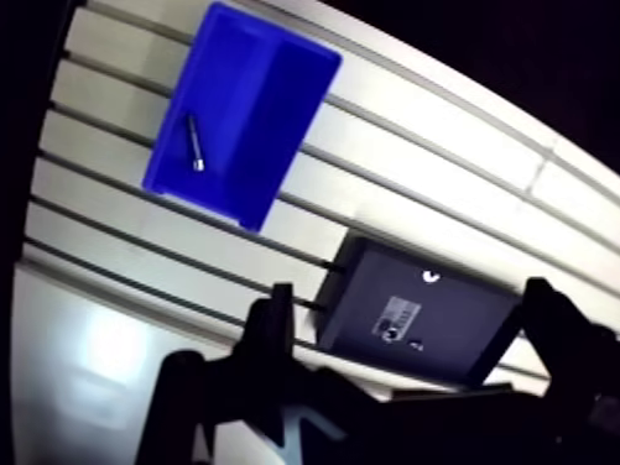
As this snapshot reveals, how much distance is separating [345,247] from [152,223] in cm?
19.0

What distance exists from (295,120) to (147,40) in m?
0.155

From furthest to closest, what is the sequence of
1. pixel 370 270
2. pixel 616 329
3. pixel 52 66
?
pixel 616 329
pixel 370 270
pixel 52 66

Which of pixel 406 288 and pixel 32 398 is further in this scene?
pixel 32 398

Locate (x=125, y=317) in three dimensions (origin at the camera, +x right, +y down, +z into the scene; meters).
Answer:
(-0.196, 0.090, 0.473)

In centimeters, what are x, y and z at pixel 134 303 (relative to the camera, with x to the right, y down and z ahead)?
(-18.9, 7.6, 48.2)

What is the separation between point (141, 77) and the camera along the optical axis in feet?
1.263

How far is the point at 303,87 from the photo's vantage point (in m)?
0.356

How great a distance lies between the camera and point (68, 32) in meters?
0.365

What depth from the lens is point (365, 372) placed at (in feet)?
1.755

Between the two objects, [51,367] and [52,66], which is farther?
[51,367]

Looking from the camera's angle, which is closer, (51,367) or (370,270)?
(370,270)

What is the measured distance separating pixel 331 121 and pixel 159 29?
17.6cm

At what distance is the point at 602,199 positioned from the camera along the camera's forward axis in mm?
452

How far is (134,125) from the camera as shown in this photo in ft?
1.322

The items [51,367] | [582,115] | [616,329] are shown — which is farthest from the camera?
[582,115]

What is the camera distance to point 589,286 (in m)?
0.503

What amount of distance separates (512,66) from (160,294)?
3.761 feet

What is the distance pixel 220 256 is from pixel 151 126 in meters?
0.143

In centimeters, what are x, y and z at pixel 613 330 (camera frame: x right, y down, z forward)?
(40.9, 13.3, 53.8)

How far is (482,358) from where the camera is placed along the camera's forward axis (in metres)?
0.523

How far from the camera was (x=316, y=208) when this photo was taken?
45.4 centimetres
